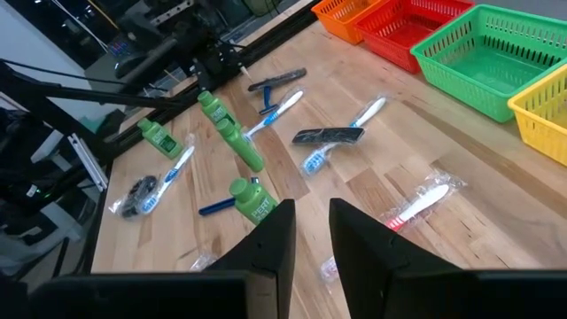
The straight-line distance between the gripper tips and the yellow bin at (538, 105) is 29.9 centimetres.
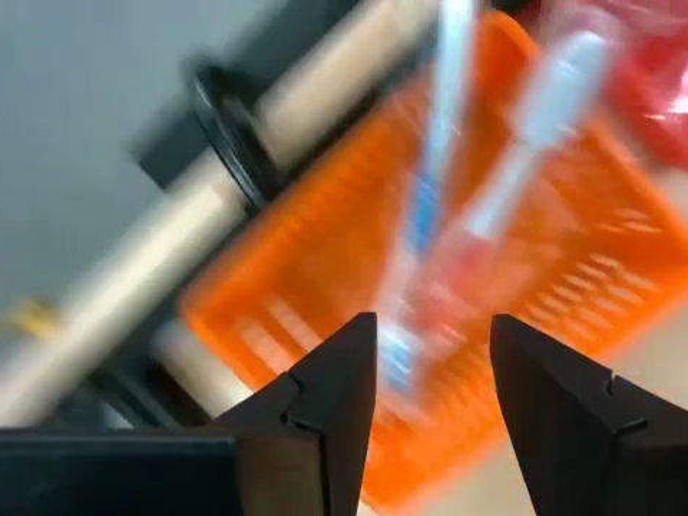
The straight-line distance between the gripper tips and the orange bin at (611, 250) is 11.3 centimetres.
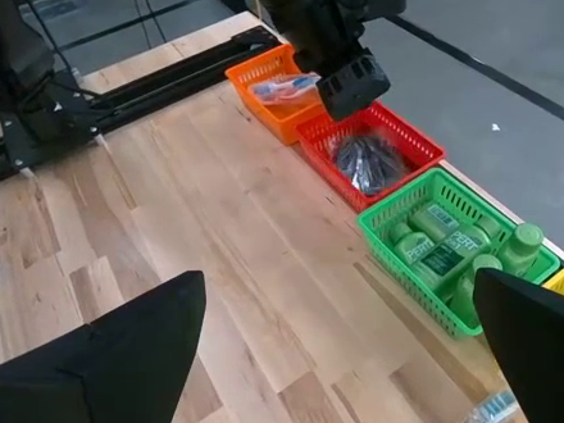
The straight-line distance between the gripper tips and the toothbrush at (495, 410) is 30.0 centimetres.
